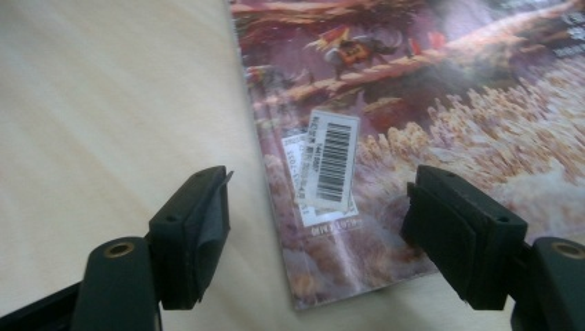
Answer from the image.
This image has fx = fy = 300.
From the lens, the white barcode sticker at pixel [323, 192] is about 12.4 cm away.
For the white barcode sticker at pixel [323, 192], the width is 2.1 cm.
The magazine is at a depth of 14.4 cm.
